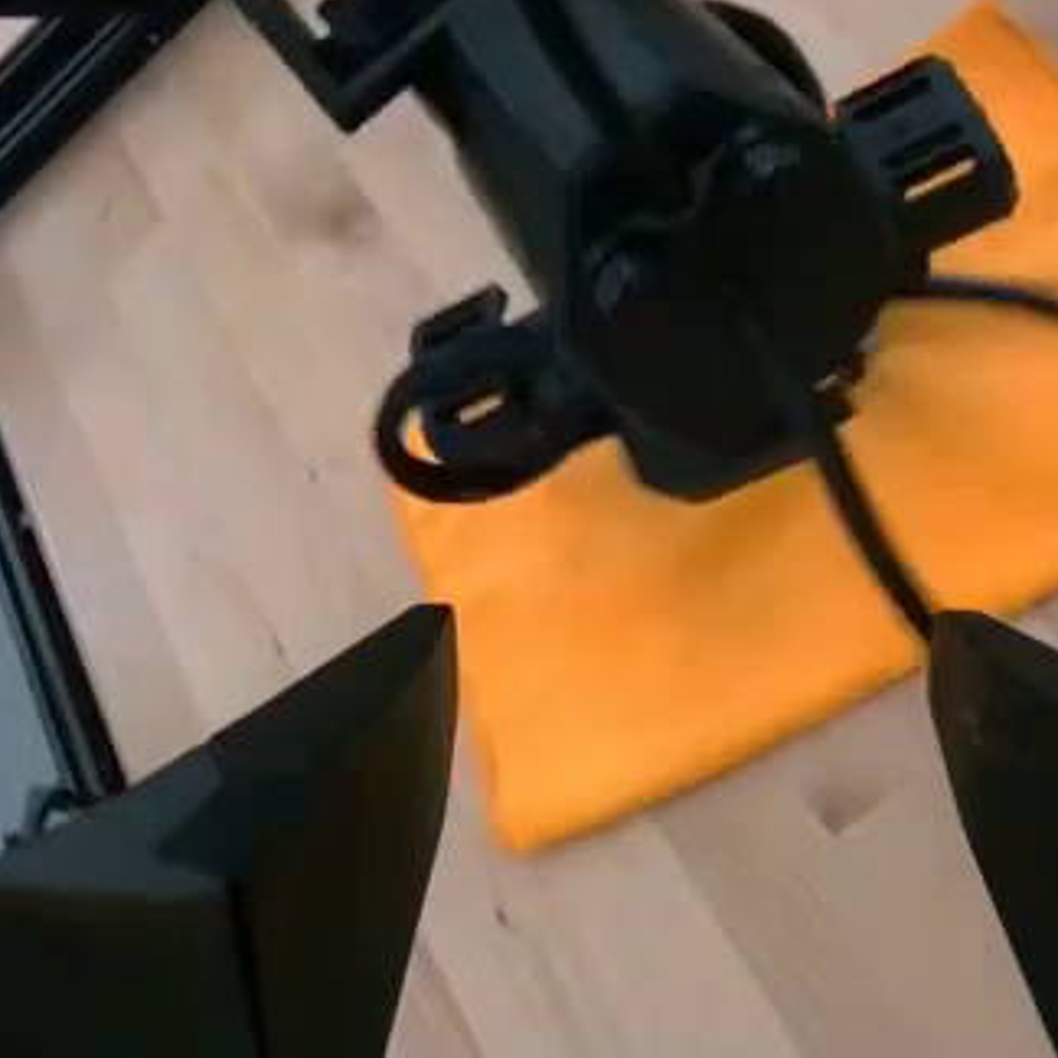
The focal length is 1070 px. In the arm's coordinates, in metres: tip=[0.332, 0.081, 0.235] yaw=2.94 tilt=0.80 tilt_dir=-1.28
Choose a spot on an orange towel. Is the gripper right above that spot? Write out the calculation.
Orange towel: pixel (677, 628)
Going straight down, the gripper lands at: (1017, 772)
Offset right in the picture ≈ -0.103 m
Offset up in the picture ≈ 0.049 m
Picture right, in the arm's axes = (cos(yaw), sin(yaw)) = (cos(2.94), sin(2.94)) = (-0.980, 0.200)
Picture up, in the arm's axes = (-sin(yaw), cos(yaw)) = (-0.200, -0.980)
Move = offset right × picture right + offset up × picture up = -0.103 × (-0.980, 0.200) + 0.049 × (-0.200, -0.980) = (0.091, -0.069) m
Target = tip + move = (0.332, 0.081) + (0.091, -0.069) = (0.423, 0.012) m
Distance to move = √(0.091² + (-0.069)²) = 0.114 m
Lined up (within 0.02 m)? 0.114 ≥ 0.02, so no
